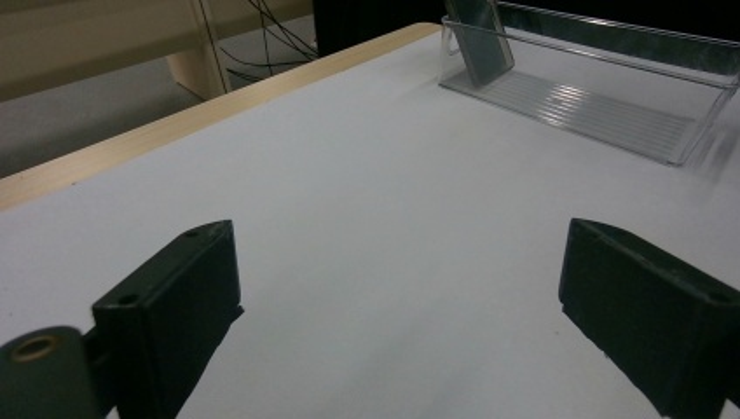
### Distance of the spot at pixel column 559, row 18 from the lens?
15.3 inches

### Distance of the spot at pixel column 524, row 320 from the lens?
8.8 inches

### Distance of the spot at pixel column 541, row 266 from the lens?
9.9 inches

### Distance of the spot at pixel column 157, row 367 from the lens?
2.5 inches

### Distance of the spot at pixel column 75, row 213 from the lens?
11.4 inches

